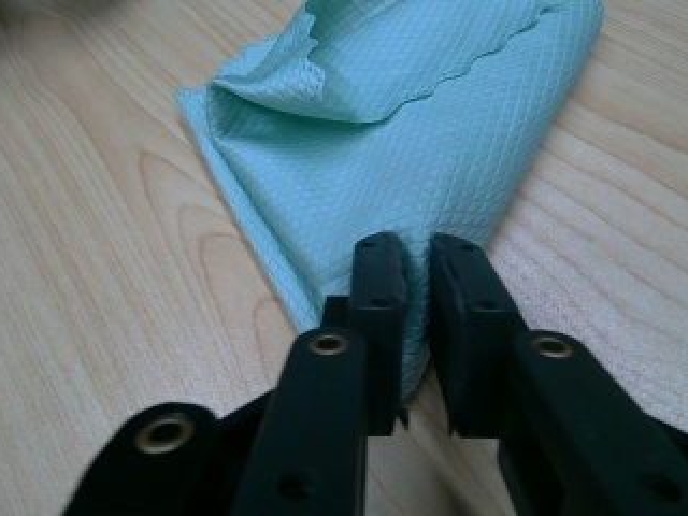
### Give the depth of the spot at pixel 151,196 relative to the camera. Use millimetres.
154 mm

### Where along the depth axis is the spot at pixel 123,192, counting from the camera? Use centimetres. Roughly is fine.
16 cm

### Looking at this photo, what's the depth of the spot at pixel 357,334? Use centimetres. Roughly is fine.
7 cm

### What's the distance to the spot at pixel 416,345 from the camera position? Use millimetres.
92 mm

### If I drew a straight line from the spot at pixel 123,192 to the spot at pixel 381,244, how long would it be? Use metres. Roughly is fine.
0.10 m

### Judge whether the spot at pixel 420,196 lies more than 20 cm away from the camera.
nope

